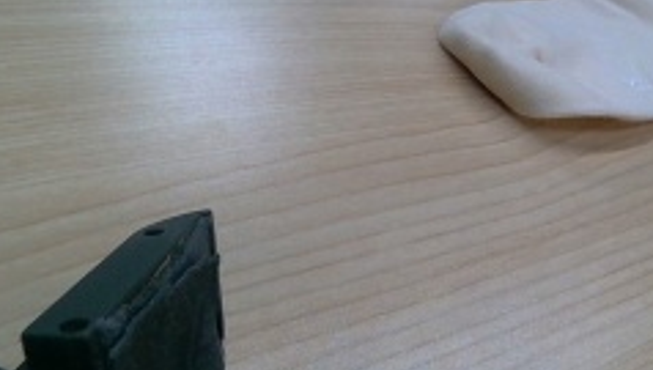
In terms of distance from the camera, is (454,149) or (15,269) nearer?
(15,269)

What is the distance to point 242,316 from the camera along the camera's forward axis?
5.10 inches

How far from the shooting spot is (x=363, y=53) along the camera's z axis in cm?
20.9

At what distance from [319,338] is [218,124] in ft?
0.236

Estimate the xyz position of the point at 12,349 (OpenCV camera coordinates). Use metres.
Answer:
(-0.059, 0.032, 0.118)

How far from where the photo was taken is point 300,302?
5.28 inches

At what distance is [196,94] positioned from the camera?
0.591 feet

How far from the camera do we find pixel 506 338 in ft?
0.439

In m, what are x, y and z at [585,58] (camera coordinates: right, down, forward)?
(0.100, -0.049, 0.225)

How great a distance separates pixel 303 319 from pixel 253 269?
0.67 inches

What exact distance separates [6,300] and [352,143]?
0.308ft

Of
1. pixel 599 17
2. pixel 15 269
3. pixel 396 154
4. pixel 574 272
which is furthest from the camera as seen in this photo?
pixel 599 17

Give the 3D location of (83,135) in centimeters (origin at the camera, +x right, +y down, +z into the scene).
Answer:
(-6.1, -1.2, 16.1)

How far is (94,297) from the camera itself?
71 millimetres

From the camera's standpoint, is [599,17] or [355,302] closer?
[355,302]

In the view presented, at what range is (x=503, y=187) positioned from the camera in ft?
0.562

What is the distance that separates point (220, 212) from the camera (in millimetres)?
150

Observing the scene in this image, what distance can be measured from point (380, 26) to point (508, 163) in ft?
0.249

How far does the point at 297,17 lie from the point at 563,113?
9.8 centimetres

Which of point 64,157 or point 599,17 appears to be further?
point 599,17

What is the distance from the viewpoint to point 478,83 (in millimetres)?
208

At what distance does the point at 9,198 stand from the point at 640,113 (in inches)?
7.59

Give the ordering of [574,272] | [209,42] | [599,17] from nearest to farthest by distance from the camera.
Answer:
[574,272] → [209,42] → [599,17]
